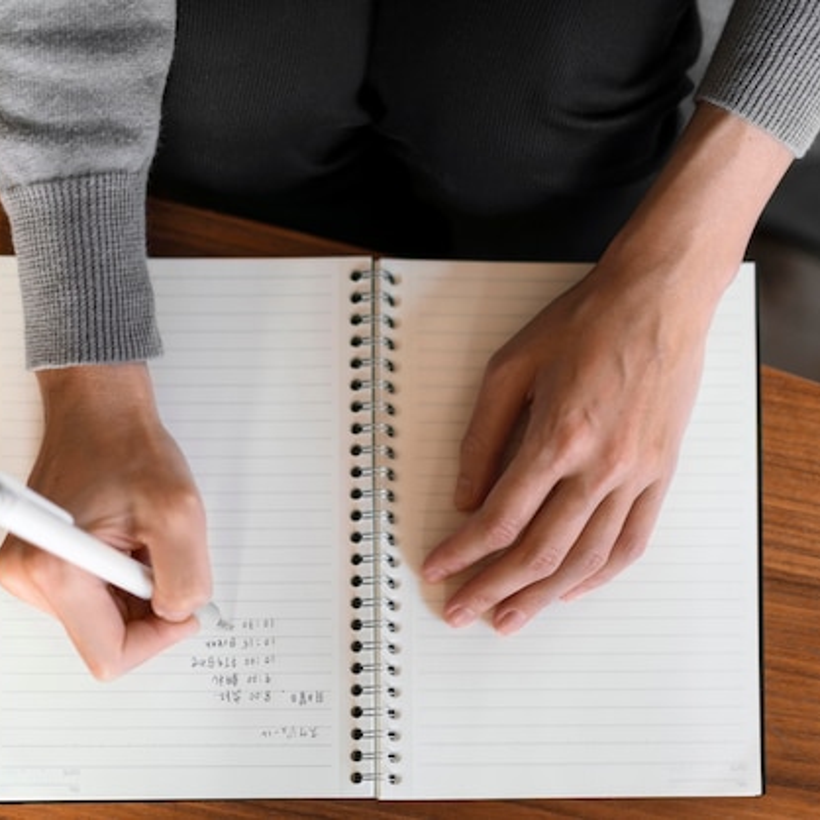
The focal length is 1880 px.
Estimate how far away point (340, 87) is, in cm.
76.7
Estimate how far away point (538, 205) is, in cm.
80.3
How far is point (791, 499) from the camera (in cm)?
78.0
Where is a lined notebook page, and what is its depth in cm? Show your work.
Pixel: (257, 542)
Endpoints: (155, 797), (261, 263)
Apparent size = √((261 − 155)² + (797 − 263)²) = 544 px
True size ≈ 22.0 cm
Depth = focal length × true size / apparent size = 1880 × 22.0 / 544 = 76.0 cm
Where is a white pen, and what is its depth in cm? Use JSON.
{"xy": [69, 538], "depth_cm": 63.6}
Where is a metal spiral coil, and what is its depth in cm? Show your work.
Pixel: (373, 532)
Endpoints: (373, 269), (373, 779)
Apparent size = 779 − 269 = 510 px
True size ≈ 20.7 cm
Depth = focal length × true size / apparent size = 1880 × 20.7 / 510 = 76.3 cm
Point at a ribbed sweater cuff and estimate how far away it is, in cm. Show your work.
Pixel: (83, 269)
Endpoints: (71, 179), (97, 361)
Apparent size = √((97 − 71)² + (361 − 179)²) = 184 px
True size ≈ 7.0 cm
Depth = focal length × true size / apparent size = 1880 × 7.0 / 184 = 71.5 cm
